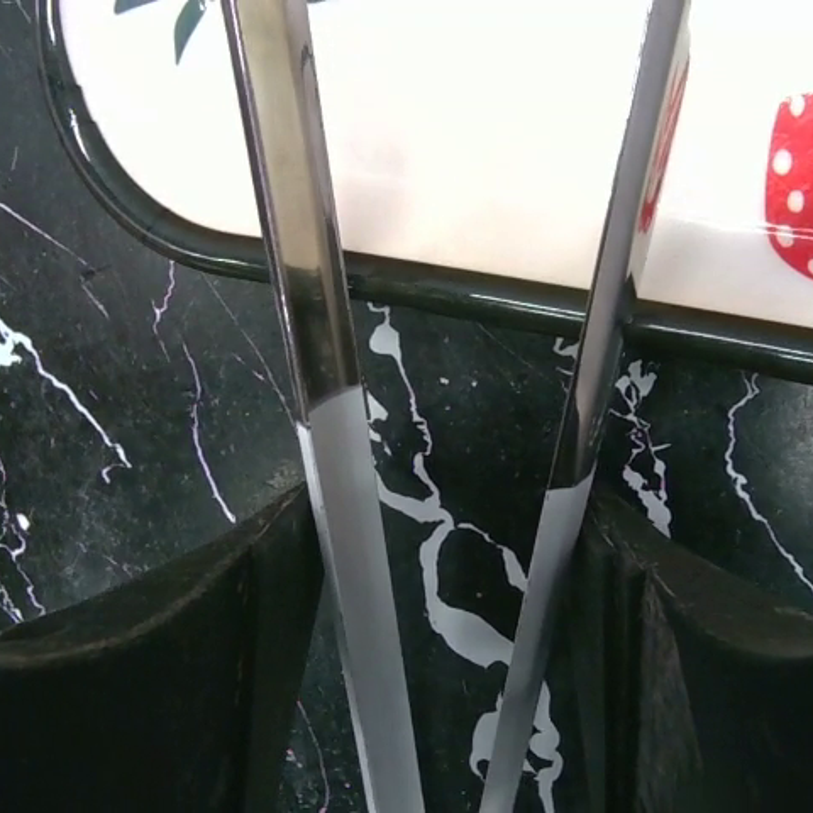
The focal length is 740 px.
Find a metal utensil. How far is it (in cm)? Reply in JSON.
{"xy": [270, 38], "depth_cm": 10.2}
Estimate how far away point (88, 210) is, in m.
0.171
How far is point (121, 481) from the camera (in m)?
0.187
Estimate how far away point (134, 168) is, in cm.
14.8
